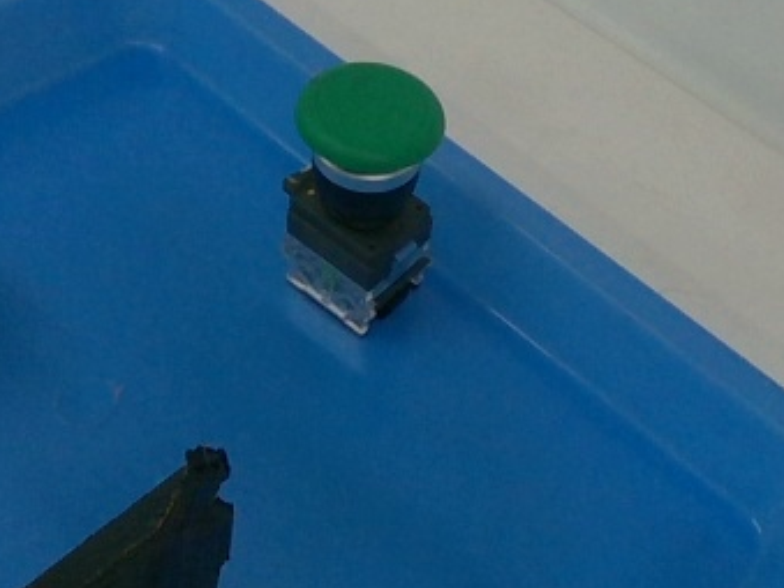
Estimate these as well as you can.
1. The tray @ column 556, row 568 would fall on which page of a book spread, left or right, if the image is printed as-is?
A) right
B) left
A) right
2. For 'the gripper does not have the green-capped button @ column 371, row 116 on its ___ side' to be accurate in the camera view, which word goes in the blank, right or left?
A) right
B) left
A) right
